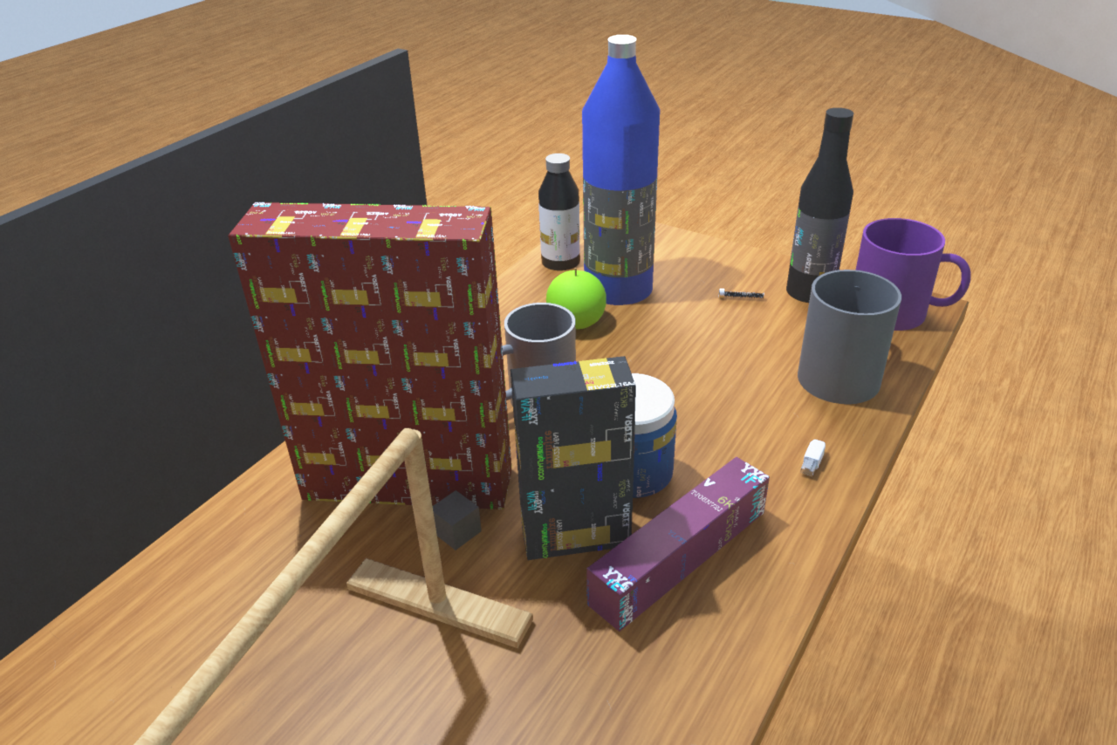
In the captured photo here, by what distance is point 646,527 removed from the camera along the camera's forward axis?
75.0cm

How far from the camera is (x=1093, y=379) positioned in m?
2.25

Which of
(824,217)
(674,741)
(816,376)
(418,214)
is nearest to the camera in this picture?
(674,741)

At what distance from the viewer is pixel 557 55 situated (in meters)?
4.45

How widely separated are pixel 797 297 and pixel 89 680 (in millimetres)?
850

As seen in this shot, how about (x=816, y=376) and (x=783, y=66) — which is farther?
(x=783, y=66)

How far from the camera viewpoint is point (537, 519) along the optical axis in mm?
757

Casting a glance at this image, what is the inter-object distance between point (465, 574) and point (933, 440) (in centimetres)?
161.8

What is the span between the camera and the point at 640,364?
1.01 meters

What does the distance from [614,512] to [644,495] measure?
76 mm

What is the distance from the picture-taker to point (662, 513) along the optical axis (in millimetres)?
763

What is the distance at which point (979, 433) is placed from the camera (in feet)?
6.89

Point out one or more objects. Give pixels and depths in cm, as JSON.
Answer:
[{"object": "bolt", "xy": [740, 294], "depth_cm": 111.4}, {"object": "box", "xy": [574, 454], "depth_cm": 72.0}]

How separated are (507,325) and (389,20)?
15.210 ft

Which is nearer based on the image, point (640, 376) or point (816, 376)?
point (640, 376)

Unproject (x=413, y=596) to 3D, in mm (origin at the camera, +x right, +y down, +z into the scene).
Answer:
(-121, 186, 743)

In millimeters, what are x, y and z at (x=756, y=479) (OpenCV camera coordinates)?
(175, 95, 793)

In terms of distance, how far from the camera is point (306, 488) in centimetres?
84.3
